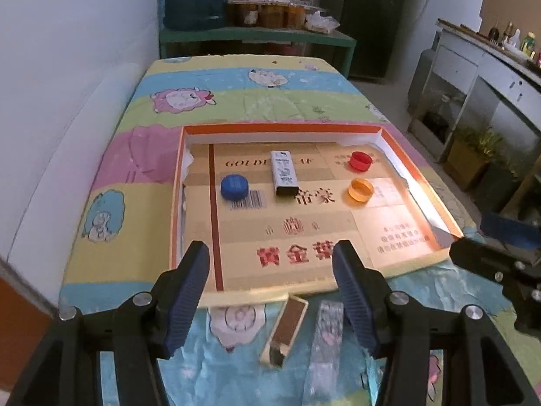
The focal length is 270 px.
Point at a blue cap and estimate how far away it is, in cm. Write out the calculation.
Location: (233, 187)
Edge pixels: (220, 187), (248, 187)
Size in the image = 248 − 220 = 28 px
Physical size ≈ 2.9 cm
Depth = focal length × physical size ÷ size in the image = 270 × 2.9 ÷ 28 = 28.0 cm
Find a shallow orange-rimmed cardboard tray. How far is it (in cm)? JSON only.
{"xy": [269, 244], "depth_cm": 24.9}
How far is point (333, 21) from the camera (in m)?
1.022
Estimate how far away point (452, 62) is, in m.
1.099
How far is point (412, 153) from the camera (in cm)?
41.1
